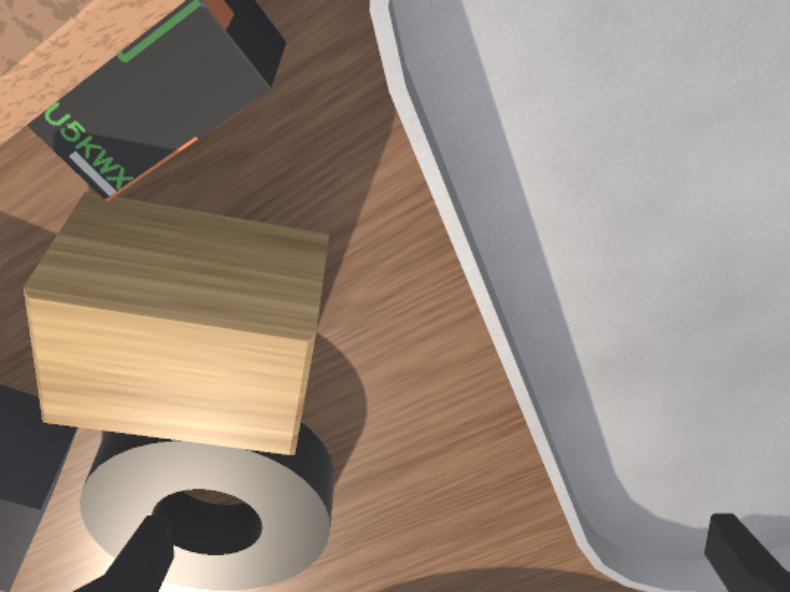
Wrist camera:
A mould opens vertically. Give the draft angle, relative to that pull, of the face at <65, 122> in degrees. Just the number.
90
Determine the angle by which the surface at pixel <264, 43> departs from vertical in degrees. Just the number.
0
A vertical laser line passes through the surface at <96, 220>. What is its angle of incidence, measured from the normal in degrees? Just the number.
90
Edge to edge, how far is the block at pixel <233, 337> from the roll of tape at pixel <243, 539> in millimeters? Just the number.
21
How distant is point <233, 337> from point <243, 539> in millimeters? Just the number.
106
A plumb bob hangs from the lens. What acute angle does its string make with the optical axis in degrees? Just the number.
37
